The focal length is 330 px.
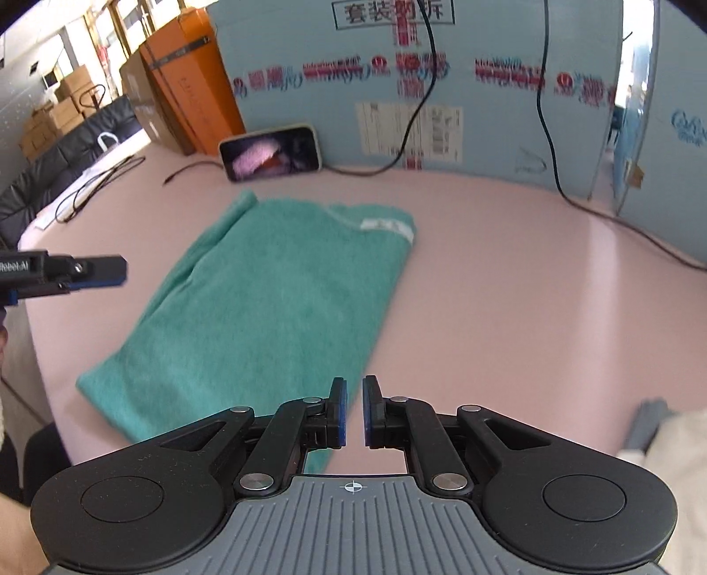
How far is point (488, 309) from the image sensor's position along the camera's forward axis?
0.809 feet

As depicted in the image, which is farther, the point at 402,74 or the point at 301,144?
the point at 301,144

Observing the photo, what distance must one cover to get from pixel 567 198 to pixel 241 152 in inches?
17.08

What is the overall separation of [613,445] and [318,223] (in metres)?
0.328

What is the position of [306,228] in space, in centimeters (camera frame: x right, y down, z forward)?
(-4.9, -7.6, 32.7)

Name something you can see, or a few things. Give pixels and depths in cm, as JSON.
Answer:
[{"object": "orange box", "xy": [188, 85], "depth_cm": 40.1}, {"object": "teal fuzzy garment", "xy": [273, 306], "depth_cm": 27.4}, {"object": "pink table", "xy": [508, 301], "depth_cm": 24.8}, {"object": "phone", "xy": [271, 153], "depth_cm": 41.2}]

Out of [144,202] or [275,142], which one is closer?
[275,142]

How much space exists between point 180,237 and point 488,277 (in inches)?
14.56

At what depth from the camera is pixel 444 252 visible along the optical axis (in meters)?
0.292

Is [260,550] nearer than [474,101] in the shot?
Yes

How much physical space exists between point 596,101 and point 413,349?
0.318 metres

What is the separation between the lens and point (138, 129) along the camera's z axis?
5.092ft

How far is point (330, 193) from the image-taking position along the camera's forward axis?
383 millimetres

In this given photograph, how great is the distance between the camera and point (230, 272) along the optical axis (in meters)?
0.304

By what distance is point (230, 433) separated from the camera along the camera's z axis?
74 millimetres

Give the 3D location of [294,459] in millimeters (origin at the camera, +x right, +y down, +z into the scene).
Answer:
(-14, 36, 69)

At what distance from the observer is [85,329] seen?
0.307m

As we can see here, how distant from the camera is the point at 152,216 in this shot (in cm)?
44.7
